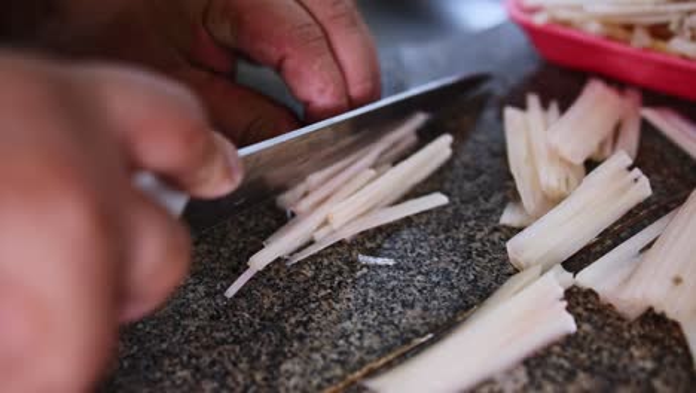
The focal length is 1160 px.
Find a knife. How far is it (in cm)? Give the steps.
Location: (314, 149)
Edge pixels: (168, 209), (484, 75)
Span in pixels = √((484 - 168)² + (209 - 75)²) = 343 px
Physical span ≈ 14.5 cm
Depth = focal length × physical span / span in pixels = 1160 × 14.5 / 343 = 49.0 cm
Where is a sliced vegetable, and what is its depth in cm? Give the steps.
Location: (374, 222)
Edge pixels: (287, 262), (443, 195)
Span in pixels = √((443 - 287)² + (262 - 195)²) = 170 px
Physical span ≈ 7.2 cm
Depth = focal length × physical span / span in pixels = 1160 × 7.2 / 170 = 49.1 cm
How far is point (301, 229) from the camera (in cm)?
47.2
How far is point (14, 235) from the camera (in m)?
0.304
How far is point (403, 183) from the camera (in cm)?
50.8
